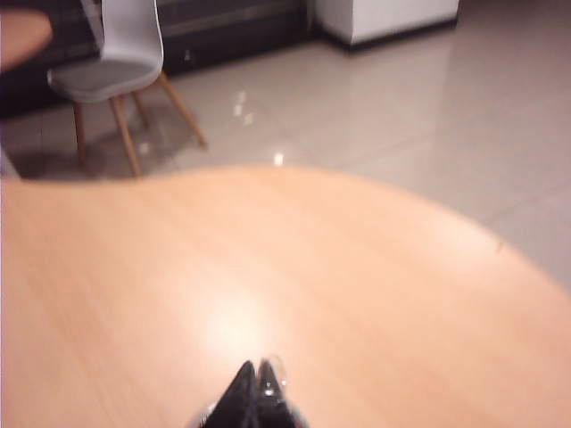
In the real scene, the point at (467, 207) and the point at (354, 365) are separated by 4.5 ft, point to point.
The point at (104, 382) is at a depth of 1.3 ft.
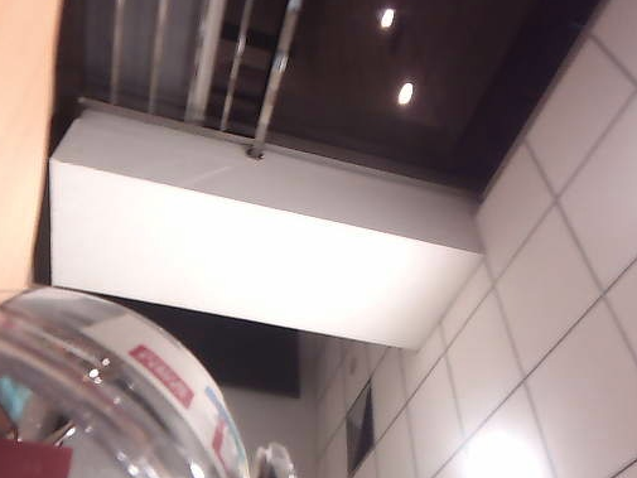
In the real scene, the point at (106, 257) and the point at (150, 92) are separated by 3.1 ft, point to point.
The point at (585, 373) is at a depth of 7.5 ft.
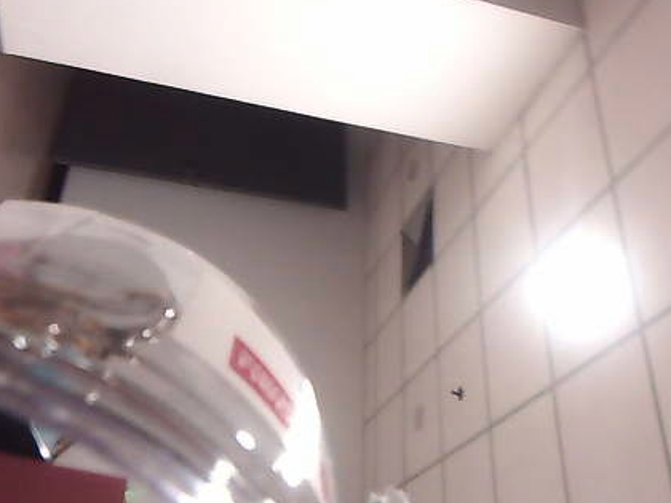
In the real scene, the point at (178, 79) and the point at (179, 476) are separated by 11.3 ft, point to point.
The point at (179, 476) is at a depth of 0.3 ft.
